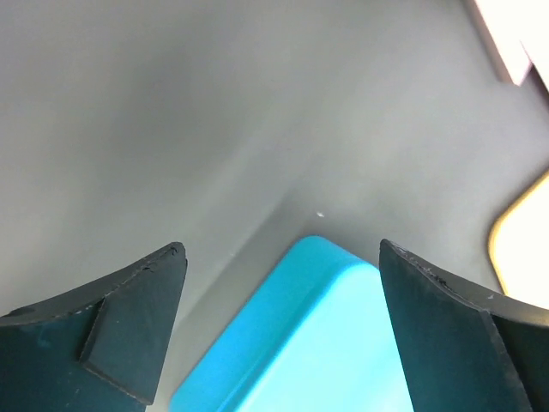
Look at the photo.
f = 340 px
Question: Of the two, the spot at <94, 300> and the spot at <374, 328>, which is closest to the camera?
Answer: the spot at <94, 300>

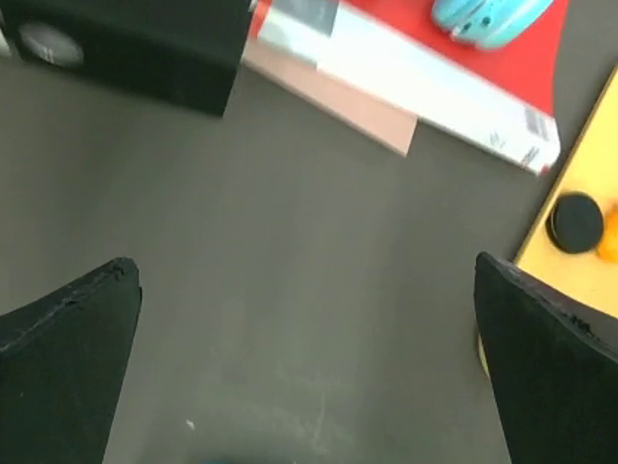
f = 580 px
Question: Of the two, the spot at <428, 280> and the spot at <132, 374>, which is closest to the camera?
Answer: the spot at <132, 374>

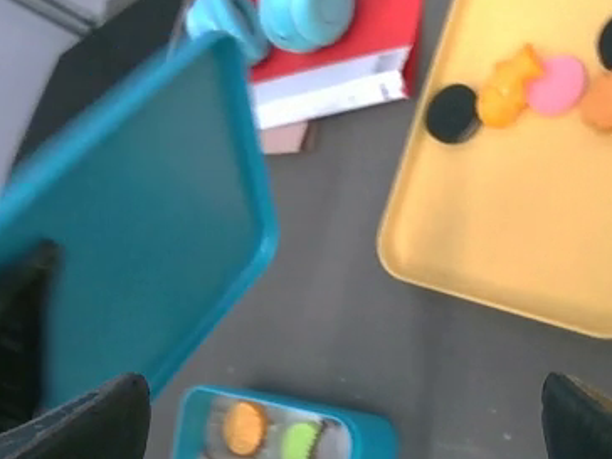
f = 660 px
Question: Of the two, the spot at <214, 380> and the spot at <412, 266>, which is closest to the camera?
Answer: the spot at <412, 266>

